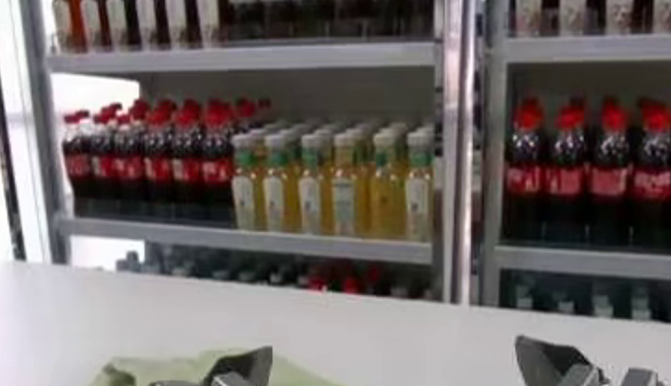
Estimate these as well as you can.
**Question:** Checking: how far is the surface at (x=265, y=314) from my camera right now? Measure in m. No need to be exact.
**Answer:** 0.65 m

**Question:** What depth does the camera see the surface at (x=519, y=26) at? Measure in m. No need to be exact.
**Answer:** 1.04 m

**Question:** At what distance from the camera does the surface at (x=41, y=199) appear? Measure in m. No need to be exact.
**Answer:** 2.31 m

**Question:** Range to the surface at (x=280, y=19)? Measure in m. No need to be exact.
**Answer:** 1.23 m

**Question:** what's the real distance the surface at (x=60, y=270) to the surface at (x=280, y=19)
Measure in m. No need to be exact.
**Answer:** 0.65 m

